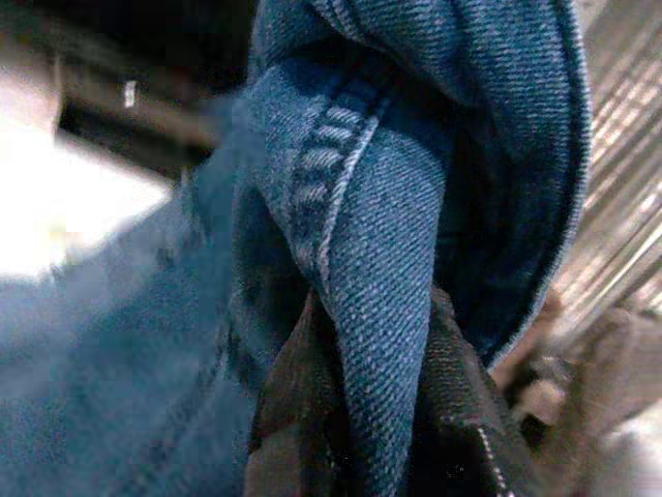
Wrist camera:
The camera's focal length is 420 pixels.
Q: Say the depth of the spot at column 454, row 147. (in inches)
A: 3 in.
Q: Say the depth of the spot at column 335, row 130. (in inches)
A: 3 in.
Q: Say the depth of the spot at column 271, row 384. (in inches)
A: 3 in.
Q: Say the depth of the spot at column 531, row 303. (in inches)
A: 3 in.
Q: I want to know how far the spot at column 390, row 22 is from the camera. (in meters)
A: 0.07 m.
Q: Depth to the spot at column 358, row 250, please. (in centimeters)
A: 6 cm.
